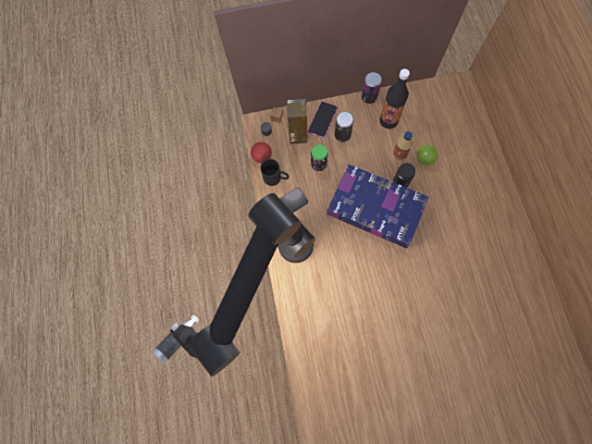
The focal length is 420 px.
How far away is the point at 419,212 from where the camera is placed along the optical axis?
1.499m

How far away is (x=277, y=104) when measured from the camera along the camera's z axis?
6.910 ft

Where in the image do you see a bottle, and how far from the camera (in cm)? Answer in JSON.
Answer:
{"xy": [171, 343], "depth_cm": 130.2}

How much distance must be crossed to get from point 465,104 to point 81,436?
228.8 centimetres

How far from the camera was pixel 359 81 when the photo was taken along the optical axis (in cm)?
205.8

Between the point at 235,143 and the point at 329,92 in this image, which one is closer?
the point at 329,92

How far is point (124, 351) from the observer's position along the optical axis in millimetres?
2091

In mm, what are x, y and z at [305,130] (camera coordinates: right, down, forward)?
(37, -344, 1570)

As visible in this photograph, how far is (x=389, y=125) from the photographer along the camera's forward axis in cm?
164.2

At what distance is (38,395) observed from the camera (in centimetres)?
204.4

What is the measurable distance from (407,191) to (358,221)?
215 millimetres

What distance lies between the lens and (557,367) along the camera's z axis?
1.382m

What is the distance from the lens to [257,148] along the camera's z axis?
1580mm

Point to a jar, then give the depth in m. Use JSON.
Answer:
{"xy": [319, 157], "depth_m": 1.519}

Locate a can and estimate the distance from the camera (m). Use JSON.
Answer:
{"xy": [371, 87], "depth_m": 1.597}

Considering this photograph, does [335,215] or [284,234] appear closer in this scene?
[284,234]

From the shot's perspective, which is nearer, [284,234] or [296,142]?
[284,234]

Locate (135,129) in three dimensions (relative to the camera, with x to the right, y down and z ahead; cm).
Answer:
(-95.2, -55.2, 247.1)

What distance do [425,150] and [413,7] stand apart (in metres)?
0.595

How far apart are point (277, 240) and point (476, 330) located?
819 mm
